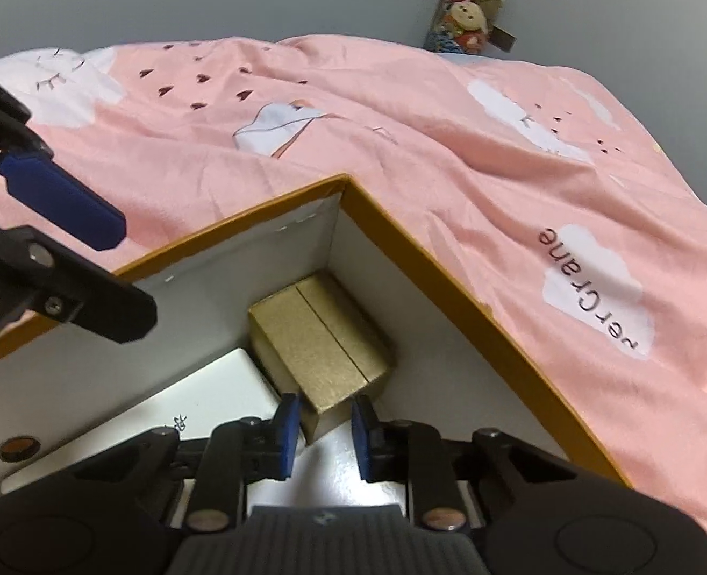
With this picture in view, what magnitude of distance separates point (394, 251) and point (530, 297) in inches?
7.35

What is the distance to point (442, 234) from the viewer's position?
0.252 m

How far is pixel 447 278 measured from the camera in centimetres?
13.1

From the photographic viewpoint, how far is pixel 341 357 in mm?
168

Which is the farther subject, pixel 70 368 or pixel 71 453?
pixel 71 453

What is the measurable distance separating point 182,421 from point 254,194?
0.127 m

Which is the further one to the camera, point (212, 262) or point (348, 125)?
point (348, 125)

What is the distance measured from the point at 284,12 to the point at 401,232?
142.3cm

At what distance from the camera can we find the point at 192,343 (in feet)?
0.550

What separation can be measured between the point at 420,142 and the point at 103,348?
272 millimetres

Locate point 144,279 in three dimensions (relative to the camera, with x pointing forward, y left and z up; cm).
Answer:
(11.9, 6.8, 0.3)

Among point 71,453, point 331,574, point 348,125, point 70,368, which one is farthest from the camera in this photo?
point 348,125

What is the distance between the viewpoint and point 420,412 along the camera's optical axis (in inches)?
6.99

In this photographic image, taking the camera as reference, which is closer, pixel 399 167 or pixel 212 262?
pixel 212 262

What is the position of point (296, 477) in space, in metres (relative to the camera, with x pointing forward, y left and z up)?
(0.184, 0.028, -0.095)

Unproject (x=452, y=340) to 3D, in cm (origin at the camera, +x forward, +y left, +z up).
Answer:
(14.0, -3.5, -1.9)

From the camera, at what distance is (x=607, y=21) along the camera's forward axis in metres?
1.108

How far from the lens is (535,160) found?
0.324 meters

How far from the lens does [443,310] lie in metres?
0.138

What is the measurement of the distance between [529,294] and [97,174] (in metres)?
0.309

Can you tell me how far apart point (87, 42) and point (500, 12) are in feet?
5.431

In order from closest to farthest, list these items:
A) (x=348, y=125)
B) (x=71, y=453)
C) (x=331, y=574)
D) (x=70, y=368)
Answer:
(x=331, y=574)
(x=70, y=368)
(x=71, y=453)
(x=348, y=125)

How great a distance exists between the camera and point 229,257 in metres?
0.142
